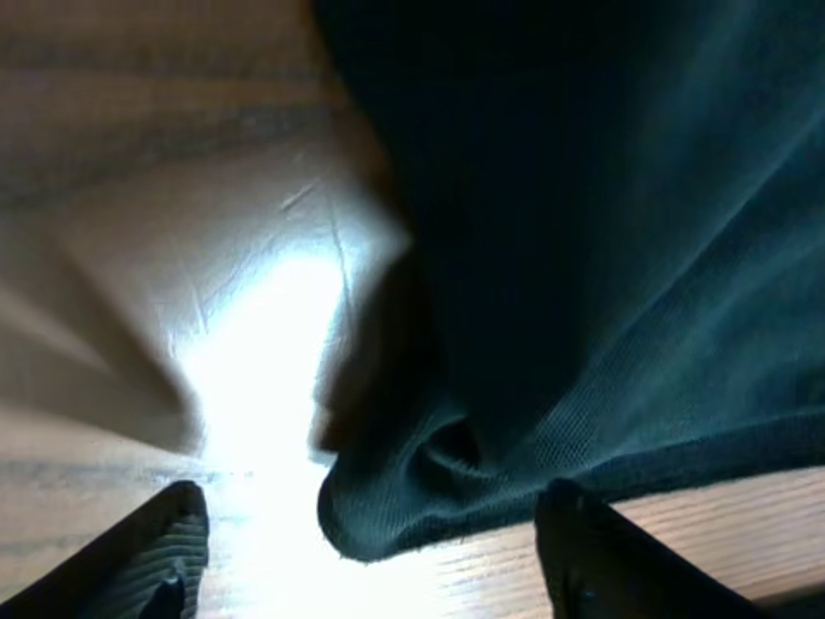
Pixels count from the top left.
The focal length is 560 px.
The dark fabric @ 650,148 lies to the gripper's right.
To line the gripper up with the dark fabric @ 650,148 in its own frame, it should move 42 mm right and 57 mm up.
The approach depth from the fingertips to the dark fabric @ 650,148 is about 15 mm.
